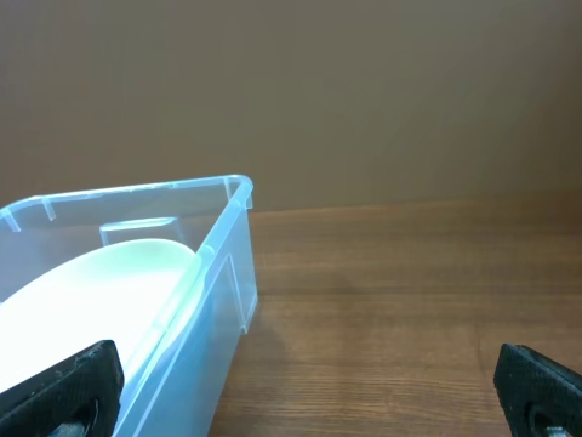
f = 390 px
<question>How far sideways must you move the gripper to be aligned with the container at (178, 220)? Answer in a sentence.</question>
<answer>The lateral offset of the container at (178, 220) from the gripper fingertips is 6.0 in left.</answer>
<question>Compute the distance along the gripper's forward axis from the finger tips to the container at (178, 220). Answer in a sentence.</question>
<answer>The forward distance from the fingertips along the approach axis to the container at (178, 220) is 12.1 in.</answer>
